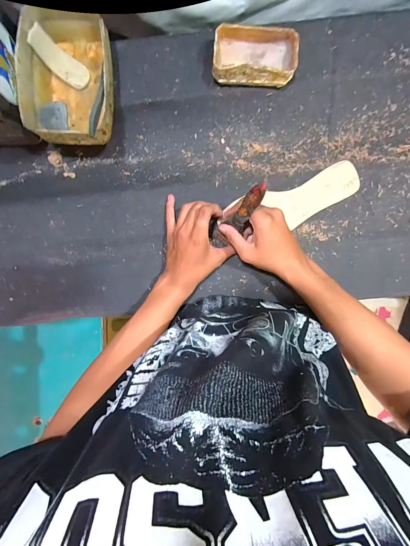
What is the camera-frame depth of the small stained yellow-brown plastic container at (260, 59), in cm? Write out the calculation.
Edges: (213, 55), (298, 55)
Physical size parallel to the image plane ≈ 13.5 cm
Size in pixels = 298 − 213 = 85 px
Focal length ≈ 270 px
Distance = focal length × physical size / size in pixels = 270 × 13.5 / 85 = 42.9 cm
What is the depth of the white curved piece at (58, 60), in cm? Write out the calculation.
Edges: (28, 31), (86, 86)
Physical size parallel to the image plane ≈ 12.6 cm
Size in pixels = √((86 − 28)² + (86 − 31)²) = 80 px
Distance = focal length × physical size / size in pixels = 270 × 12.6 / 80 = 42.5 cm
